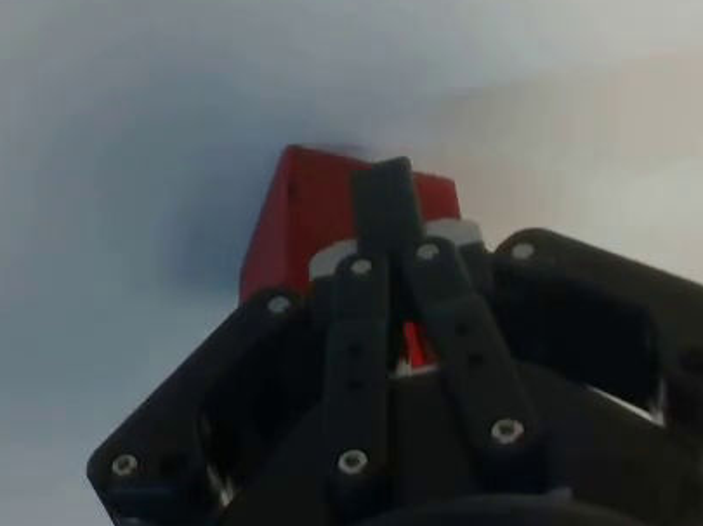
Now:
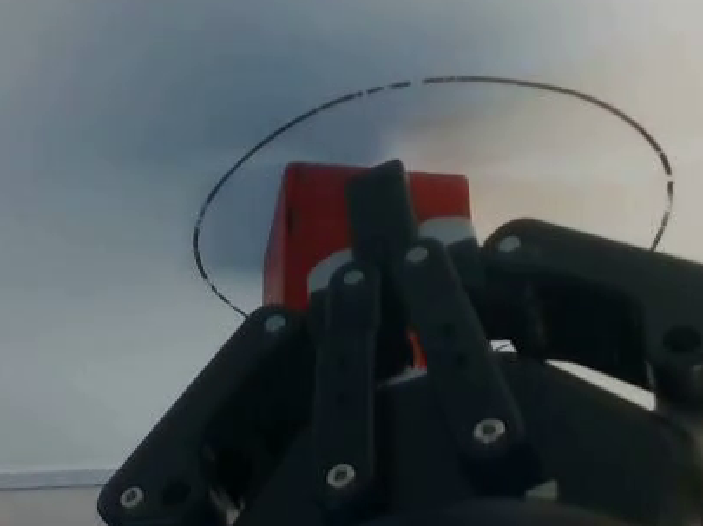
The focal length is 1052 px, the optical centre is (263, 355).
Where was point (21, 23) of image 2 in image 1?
[58, 218]
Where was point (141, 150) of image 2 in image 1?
[146, 321]
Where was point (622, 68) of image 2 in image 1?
hidden
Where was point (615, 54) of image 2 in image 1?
hidden
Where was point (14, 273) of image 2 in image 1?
[32, 437]
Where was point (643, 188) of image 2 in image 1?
hidden
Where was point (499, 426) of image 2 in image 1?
moved
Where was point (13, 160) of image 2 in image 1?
[40, 332]
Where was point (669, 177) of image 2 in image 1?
hidden
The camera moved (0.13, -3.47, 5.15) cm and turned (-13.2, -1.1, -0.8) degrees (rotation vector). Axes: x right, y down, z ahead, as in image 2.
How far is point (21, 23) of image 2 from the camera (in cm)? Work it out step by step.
Same point in image 1: (58, 218)
Lens distortion: small
Without the rotation = (58, 218) rotated by (13.2, 1.1, 0.8) degrees = (71, -43)
Disparity in y = -43 − 23 = -66 px
Pixels from centre = -43 − 355 = -398 px
Depth = (focal length × move down − pixels from centre × move ahead) / disparity = (1052 × (-3.47) − (-398) × 5.15) / (-66) = (-3650.44 − (-2049.7)) / (-66) = -1600.74 / (-66) = 24.3 cm
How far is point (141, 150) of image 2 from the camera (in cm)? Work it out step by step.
Same point in image 1: (146, 321)
Lens distortion: small
Without the rotation = (146, 321) rotated by (13.2, 1.1, 0.8) degrees = (165, 71)
Disparity in y = 71 − 150 = -79 px
Pixels from centre = 71 − 355 = -284 px
Depth = (focal length × move down − pixels from centre × move ahead) / disparity = (1052 × (-3.47) − (-284) × 5.15) / (-79) = (-3650.44 − (-1462.6)) / (-79) = -2187.84 / (-79) = 27.7 cm
